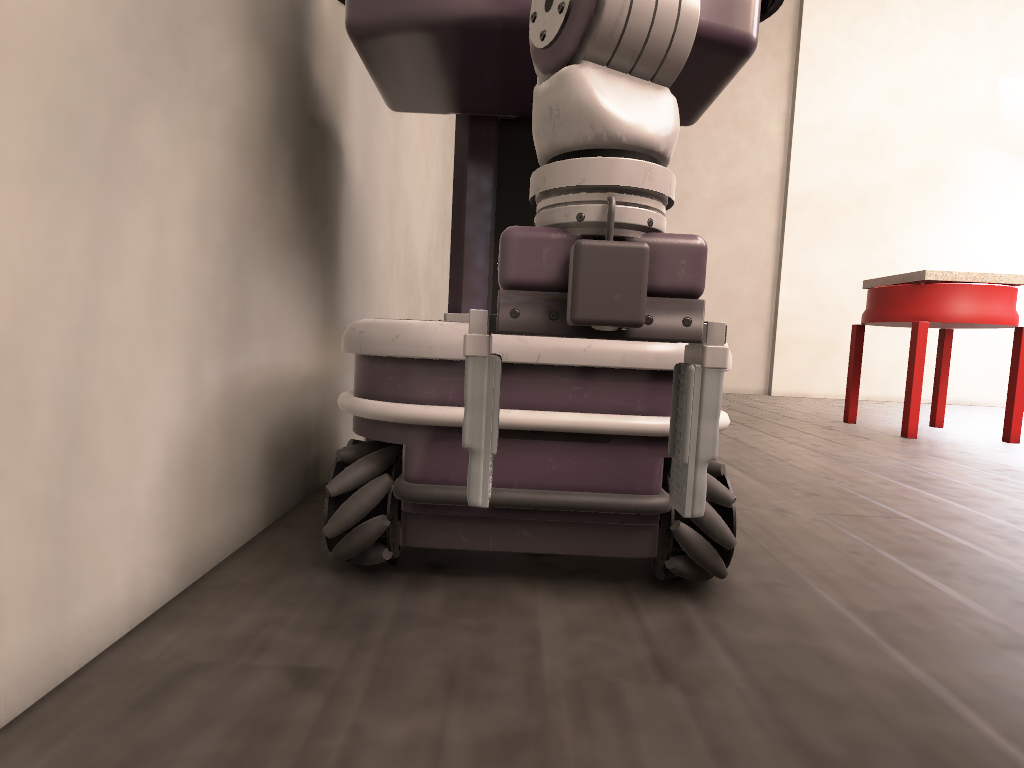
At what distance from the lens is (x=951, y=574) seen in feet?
2.063

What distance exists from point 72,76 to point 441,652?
1.470 ft

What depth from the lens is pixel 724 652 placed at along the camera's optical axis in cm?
44.4

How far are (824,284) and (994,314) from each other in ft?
4.756

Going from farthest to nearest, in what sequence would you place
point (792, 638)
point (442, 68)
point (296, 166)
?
1. point (296, 166)
2. point (442, 68)
3. point (792, 638)

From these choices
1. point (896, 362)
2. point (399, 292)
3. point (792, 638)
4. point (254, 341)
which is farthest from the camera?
point (896, 362)

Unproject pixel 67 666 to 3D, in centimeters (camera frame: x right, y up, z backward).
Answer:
(-28.6, -18.2, -37.1)

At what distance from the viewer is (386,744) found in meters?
0.327

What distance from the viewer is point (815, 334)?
9.928 feet

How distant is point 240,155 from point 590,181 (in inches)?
18.01

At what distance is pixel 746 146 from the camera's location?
2993 mm

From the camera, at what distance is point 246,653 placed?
16.21 inches

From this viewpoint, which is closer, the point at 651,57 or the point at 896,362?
the point at 651,57

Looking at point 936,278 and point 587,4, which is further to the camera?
point 936,278

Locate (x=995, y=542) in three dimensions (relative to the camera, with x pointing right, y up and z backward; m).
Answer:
(0.627, -0.206, -0.748)

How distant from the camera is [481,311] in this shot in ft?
0.897

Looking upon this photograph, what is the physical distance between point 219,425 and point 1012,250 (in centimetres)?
383.9

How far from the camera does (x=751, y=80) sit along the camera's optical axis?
296.7 cm

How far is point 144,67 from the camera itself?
0.418 metres

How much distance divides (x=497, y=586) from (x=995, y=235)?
3634mm

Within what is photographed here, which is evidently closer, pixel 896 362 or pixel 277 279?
pixel 277 279

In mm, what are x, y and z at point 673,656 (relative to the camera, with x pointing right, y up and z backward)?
(122, -206, -435)

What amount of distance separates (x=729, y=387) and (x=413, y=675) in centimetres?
296.8
